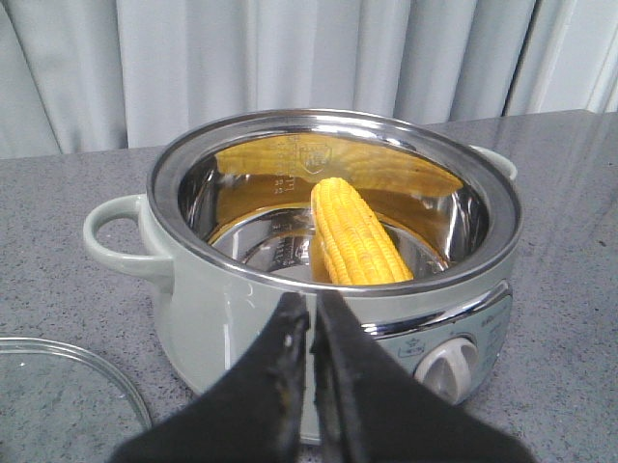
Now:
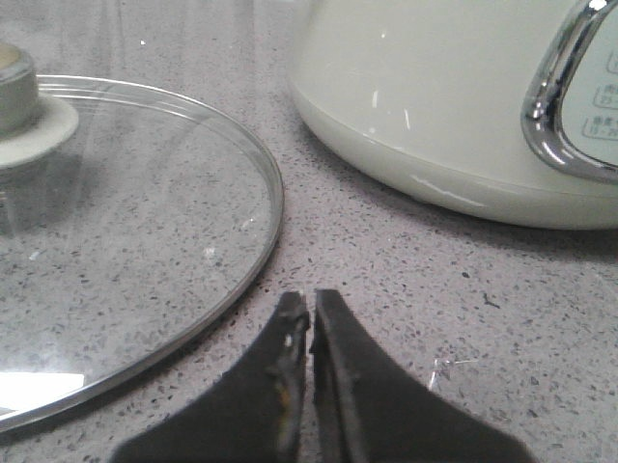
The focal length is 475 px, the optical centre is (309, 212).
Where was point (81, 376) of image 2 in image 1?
out of view
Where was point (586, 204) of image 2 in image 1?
hidden
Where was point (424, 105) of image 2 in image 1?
hidden
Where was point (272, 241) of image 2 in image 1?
out of view
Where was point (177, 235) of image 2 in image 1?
out of view
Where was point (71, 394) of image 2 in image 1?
out of view
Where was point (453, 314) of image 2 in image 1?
out of view
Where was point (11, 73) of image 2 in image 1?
out of view
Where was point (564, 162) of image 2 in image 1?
hidden
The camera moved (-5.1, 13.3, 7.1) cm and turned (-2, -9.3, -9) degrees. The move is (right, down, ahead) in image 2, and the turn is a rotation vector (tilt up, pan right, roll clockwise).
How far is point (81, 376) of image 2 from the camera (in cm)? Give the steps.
Same point in image 1: out of view, so can't triangulate
Estimated depth ≈ 14.8 cm
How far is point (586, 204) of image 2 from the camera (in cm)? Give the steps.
Same point in image 1: hidden, so can't triangulate
Estimated depth ≈ 20.6 cm
